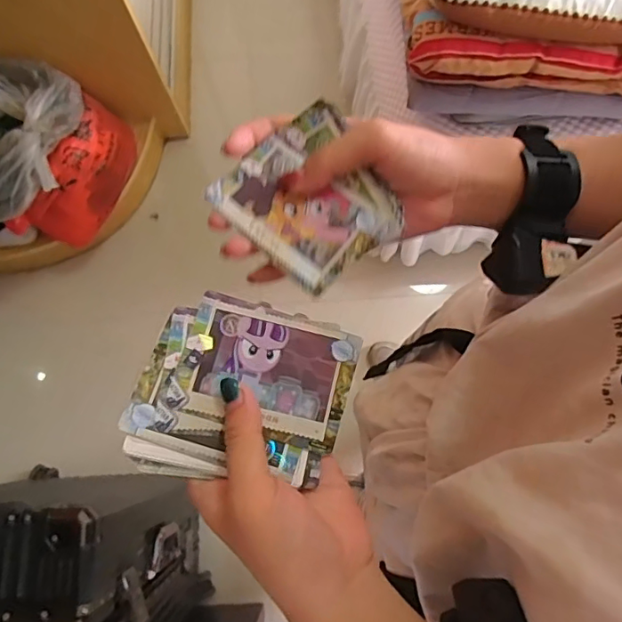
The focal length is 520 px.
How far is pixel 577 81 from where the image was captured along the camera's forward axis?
850 millimetres

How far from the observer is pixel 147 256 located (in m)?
1.409

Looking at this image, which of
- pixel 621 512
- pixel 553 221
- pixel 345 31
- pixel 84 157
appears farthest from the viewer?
pixel 345 31

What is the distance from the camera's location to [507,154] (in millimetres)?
301

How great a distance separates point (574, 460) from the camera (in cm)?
22.4

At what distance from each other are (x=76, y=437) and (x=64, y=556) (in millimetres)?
726

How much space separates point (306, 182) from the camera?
28.4 centimetres

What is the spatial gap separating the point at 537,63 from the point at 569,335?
2.352 feet

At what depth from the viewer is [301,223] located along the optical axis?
0.287 meters

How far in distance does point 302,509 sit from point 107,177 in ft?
3.638

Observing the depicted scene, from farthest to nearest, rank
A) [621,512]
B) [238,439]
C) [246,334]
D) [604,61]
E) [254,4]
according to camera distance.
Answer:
[254,4] → [604,61] → [246,334] → [238,439] → [621,512]

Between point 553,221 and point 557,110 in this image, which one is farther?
point 557,110

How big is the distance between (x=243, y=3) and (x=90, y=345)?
3.857 ft

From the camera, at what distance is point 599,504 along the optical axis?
205mm

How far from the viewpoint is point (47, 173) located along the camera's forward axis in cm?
102.8

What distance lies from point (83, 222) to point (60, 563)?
0.748 m

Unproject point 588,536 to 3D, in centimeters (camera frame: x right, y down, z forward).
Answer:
(10.6, 8.5, 20.2)

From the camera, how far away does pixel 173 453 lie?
0.830 feet

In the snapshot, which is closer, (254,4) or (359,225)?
(359,225)

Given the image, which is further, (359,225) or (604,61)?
(604,61)

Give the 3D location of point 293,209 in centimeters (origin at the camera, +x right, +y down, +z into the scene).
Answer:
(-1.0, -5.7, 28.8)

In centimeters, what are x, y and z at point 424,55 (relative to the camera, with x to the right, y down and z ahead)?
(17.9, -40.3, 78.6)

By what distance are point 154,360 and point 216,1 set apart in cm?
172.8
